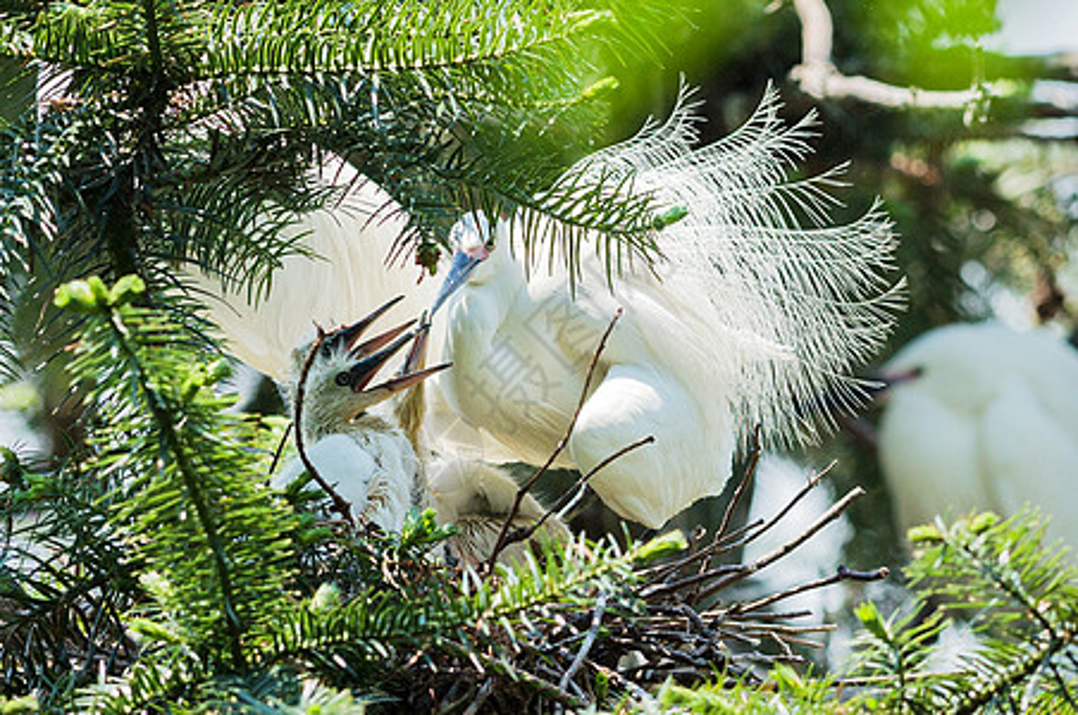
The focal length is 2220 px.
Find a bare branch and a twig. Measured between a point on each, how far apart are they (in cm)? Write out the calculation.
Bare branch: pixel (299, 432), depth ≈ 158.1 cm
Twig: pixel (556, 449), depth ≈ 182.9 cm
Gap across the image ≈ 18.7 cm
Depth gap = 182.9 - 158.1 = 24.8 cm
Distance = sqrt(gap across the image^2 + depth gap^2) = sqrt(18.7^2 + 24.8^2) = 31.1 cm
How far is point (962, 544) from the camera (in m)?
1.219
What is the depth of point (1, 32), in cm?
139.7
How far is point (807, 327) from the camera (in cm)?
216.6
